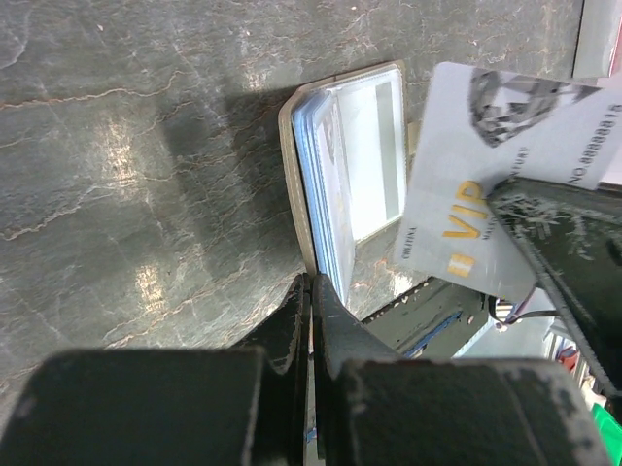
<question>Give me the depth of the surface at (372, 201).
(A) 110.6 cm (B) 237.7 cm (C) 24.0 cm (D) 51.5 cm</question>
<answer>C</answer>
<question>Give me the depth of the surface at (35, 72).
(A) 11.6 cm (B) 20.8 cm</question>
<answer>A</answer>
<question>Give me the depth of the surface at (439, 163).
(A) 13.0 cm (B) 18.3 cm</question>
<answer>A</answer>
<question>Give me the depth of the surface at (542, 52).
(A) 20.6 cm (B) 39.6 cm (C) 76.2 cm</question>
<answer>B</answer>
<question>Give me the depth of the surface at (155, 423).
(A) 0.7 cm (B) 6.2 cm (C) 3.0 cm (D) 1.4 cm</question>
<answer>C</answer>
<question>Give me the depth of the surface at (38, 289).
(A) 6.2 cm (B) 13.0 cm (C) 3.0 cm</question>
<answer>B</answer>
